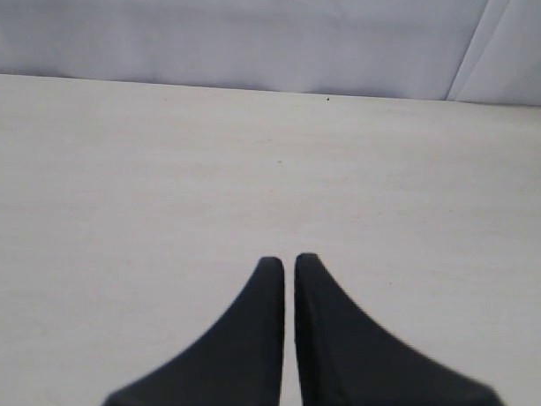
Please estimate how far the surface at [503, 18] lies from the surface at [106, 77]. Measure in centimetres. Roughly is fine. Write numbers in words.
Answer: sixty-one centimetres
Please estimate how far the surface at [394, 146] lies from the surface at [179, 300]. Measure in centimetres. Roughly is fine. Write numbers in words.
Answer: thirty-seven centimetres
Please estimate how far the surface at [177, 202] lies from the surface at [134, 320]. Measure in centimetres. Roughly is fine. Write numbers in words.
Answer: fifteen centimetres
What's the range from the camera to the surface at [177, 202], in centimetres? Roughly is fine. Write numbers in words.
Answer: forty-five centimetres
Distance from camera to the surface at [137, 339]: does it exceed 25 centimetres? (Y/N)
Answer: Y
Need the farther of the surface at [134, 320] and the surface at [394, 146] from the camera.
Answer: the surface at [394, 146]
